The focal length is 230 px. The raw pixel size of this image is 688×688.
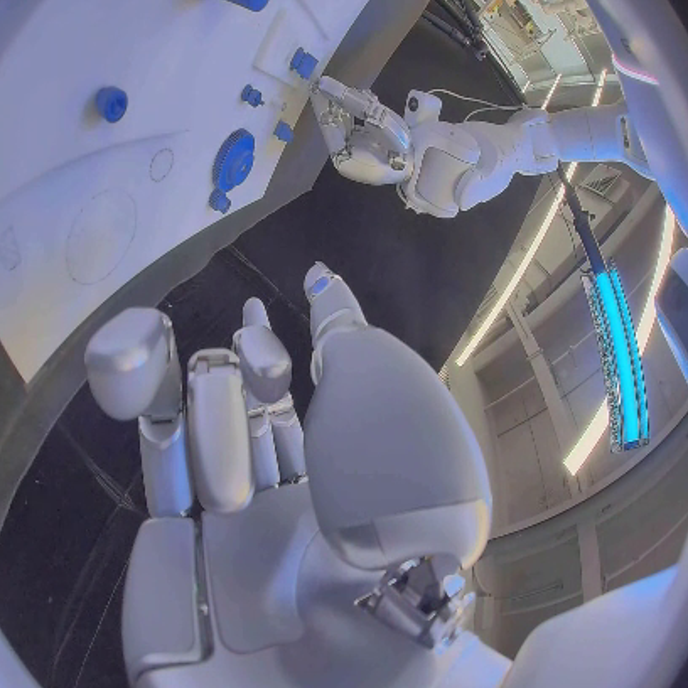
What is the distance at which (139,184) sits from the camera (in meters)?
0.105

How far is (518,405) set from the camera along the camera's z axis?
88.86 inches

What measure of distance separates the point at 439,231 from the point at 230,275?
1011 mm

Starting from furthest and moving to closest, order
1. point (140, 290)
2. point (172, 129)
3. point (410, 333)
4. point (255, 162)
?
1. point (410, 333)
2. point (255, 162)
3. point (140, 290)
4. point (172, 129)

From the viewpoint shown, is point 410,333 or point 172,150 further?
point 410,333

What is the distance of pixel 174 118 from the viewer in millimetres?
94

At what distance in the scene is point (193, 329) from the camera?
0.650 meters

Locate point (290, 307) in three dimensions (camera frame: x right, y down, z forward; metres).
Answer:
(-0.247, -0.137, 1.037)

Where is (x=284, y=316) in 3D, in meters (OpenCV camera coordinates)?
(-0.261, -0.099, 0.968)

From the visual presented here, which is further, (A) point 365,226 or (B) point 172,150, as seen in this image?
(A) point 365,226

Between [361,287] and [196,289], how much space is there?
752mm

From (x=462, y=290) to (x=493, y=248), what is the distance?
0.935ft

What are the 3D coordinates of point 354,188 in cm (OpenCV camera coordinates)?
(6.0, -56.7, 94.6)

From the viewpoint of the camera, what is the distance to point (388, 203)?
996 millimetres

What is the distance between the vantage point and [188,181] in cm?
15.9

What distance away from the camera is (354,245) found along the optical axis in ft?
3.433

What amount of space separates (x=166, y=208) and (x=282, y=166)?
28.6 cm

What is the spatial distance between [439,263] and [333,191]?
2.033 ft

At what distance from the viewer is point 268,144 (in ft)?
0.872

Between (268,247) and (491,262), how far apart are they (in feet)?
4.042

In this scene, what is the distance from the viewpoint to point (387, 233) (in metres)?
1.047

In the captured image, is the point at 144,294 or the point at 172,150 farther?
the point at 144,294

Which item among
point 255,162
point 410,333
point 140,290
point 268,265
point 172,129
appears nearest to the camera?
point 172,129
